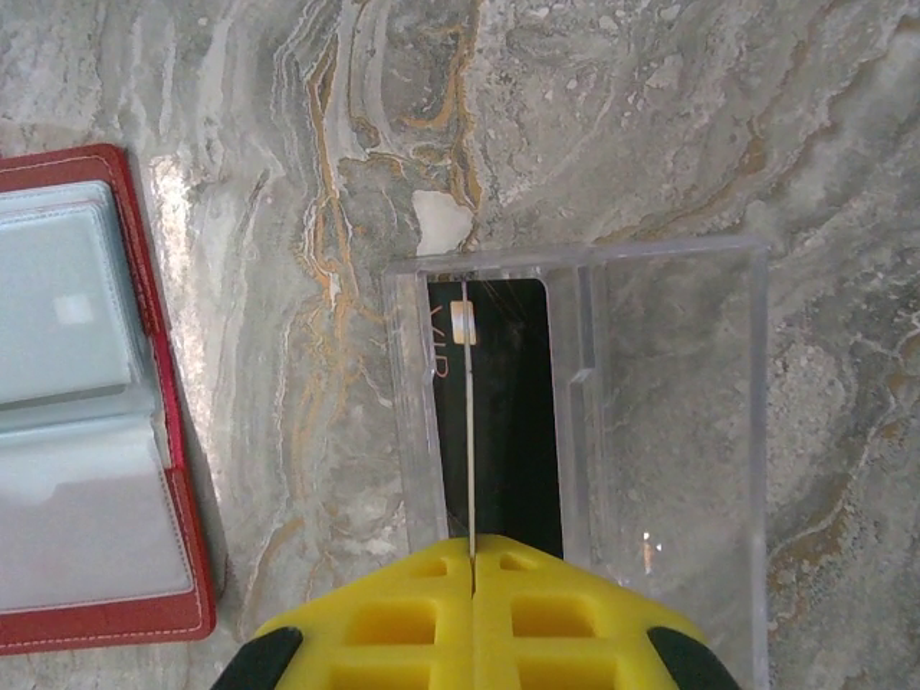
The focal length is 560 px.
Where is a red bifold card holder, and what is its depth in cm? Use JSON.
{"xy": [104, 552], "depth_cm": 18.2}
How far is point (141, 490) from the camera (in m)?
0.178
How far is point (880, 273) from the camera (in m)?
0.160
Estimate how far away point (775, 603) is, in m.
0.178
